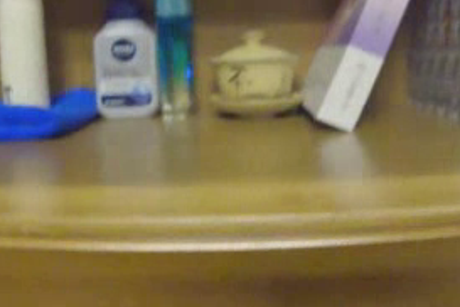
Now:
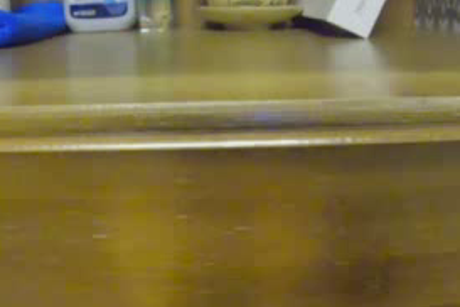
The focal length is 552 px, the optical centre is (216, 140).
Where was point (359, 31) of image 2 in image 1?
[345, 126]
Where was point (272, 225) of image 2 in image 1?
[237, 299]
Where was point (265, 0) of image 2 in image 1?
[269, 94]
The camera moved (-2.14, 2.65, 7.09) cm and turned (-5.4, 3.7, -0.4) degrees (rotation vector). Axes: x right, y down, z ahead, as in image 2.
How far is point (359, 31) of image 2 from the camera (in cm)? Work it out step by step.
Match in image 1: (345, 126)
Lens distortion: too large to triangulate
Depth: about 33.9 cm
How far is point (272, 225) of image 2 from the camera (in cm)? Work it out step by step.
Match in image 1: (237, 299)
Lens distortion: too large to triangulate
Depth: about 14.8 cm
